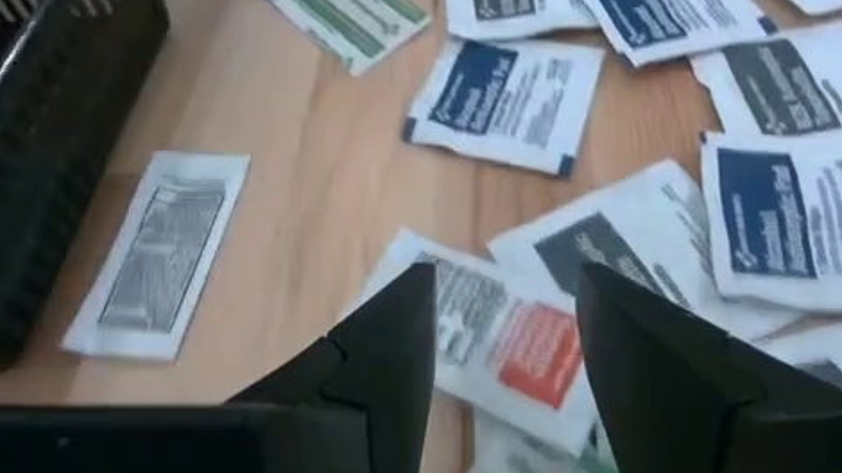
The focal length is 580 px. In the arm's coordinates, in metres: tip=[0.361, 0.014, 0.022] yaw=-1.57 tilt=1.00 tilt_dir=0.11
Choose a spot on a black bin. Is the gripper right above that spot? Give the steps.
Black bin: at (9, 94)
Where the gripper would land: (523, 351)
Error right in the image ~ -0.110 m
Error up in the image ~ 0.047 m
Image right, in the arm's axes = (cos(yaw), sin(yaw)) = (cos(-1.57), sin(-1.57)) = (0.001, -1.000)
Image up, in the arm's axes = (-sin(yaw), cos(yaw)) = (1.000, 0.001)
Move = error right * image right + error up * image up = -0.110 * (0.001, -1.000) + 0.047 * (1.000, 0.001) = (0.047, 0.110) m
Target = tip + move = (0.361, 0.014) + (0.047, 0.110) = (0.408, 0.124) m
Length of the move = sqrt(0.047**2 + 0.110**2) = 0.120 m
Lined up (within 0.02 m)? 0.120 >= 0.02, so no
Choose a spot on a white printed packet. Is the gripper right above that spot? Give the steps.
White printed packet: at (821, 223)
Where the gripper would land: (523, 351)
Error right in the image ~ 0.074 m
Error up in the image ~ 0.027 m
Image right, in the arm's axes = (cos(yaw), sin(yaw)) = (cos(-1.57), sin(-1.57)) = (0.001, -1.000)
Image up, in the arm's axes = (-sin(yaw), cos(yaw)) = (1.000, 0.001)
Move = error right * image right + error up * image up = 0.074 * (0.001, -1.000) + 0.027 * (1.000, 0.001) = (0.027, -0.074) m
Target = tip + move = (0.361, 0.014) + (0.027, -0.074) = (0.388, -0.060) m
Length of the move = sqrt(0.027**2 + (-0.074)**2) = 0.079 m
Lined up (within 0.02 m)? 0.079 >= 0.02, so no
